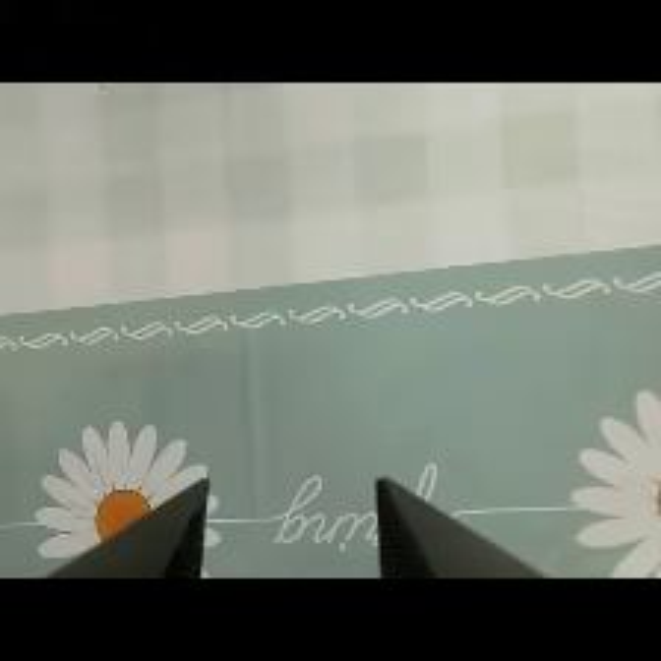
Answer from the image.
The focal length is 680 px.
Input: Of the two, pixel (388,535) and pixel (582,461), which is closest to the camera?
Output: pixel (388,535)
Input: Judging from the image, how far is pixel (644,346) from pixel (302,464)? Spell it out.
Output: seven inches
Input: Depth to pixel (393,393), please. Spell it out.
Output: fifteen inches
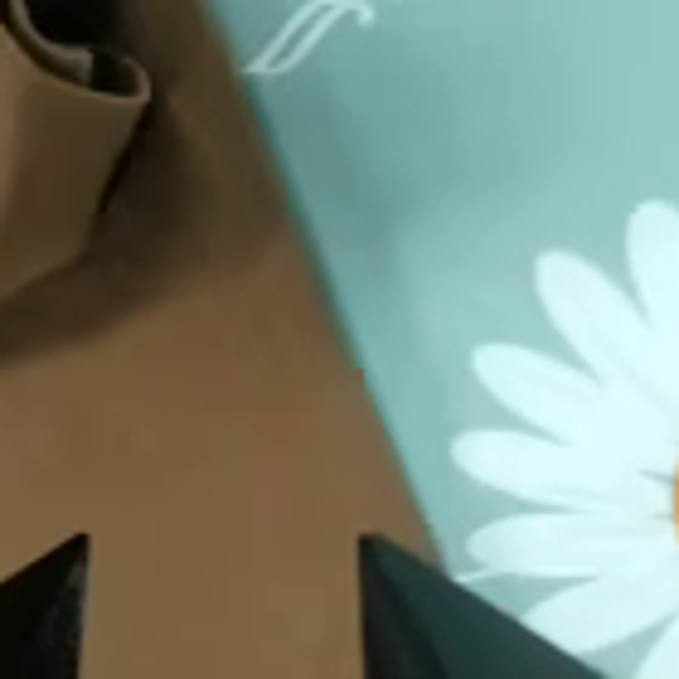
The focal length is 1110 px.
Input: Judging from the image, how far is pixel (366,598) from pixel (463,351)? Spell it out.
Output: two inches
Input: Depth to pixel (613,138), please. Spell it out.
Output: eight inches
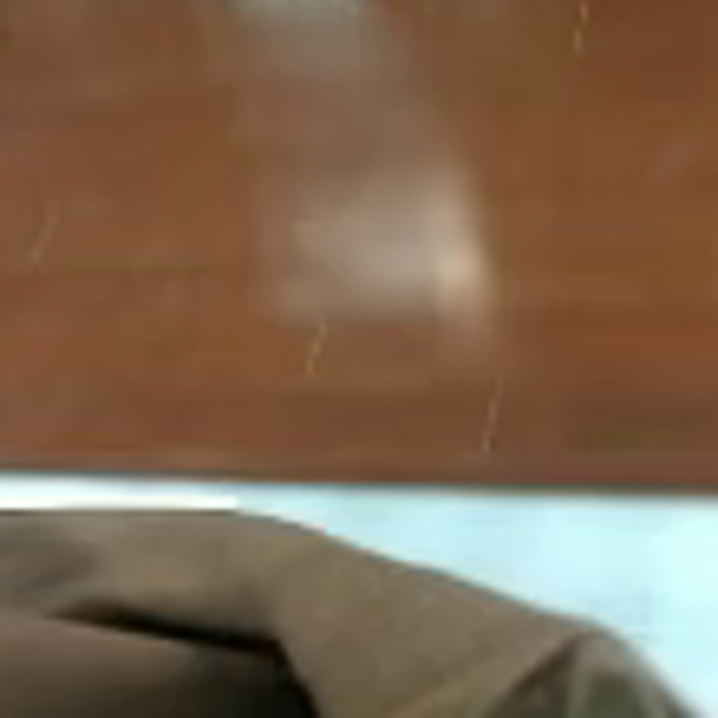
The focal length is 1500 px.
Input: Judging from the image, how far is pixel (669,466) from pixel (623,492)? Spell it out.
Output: one inch
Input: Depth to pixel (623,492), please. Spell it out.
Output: thirty-one inches
